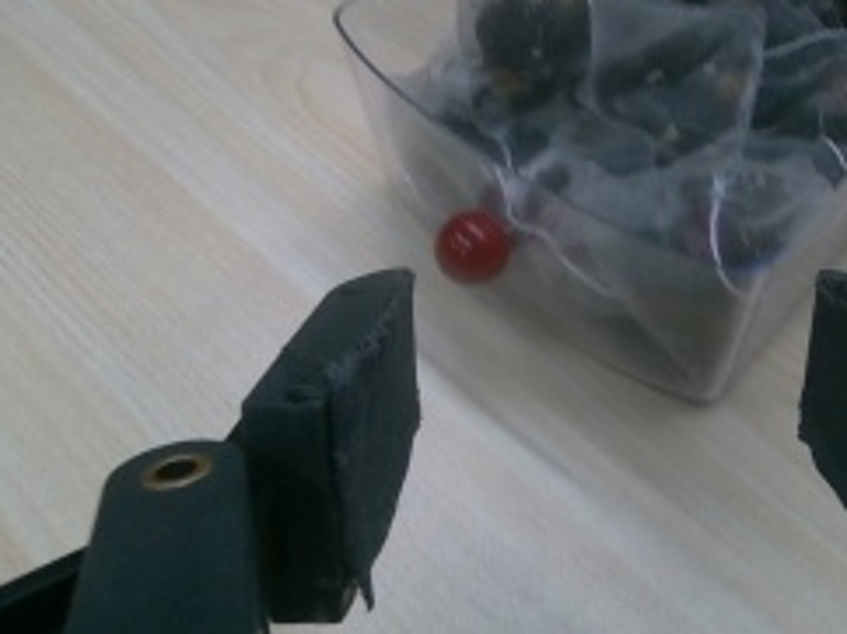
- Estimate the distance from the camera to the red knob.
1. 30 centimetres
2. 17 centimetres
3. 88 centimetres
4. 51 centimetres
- 2. 17 centimetres
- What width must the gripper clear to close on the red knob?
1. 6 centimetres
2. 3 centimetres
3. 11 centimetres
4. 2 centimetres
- 4. 2 centimetres
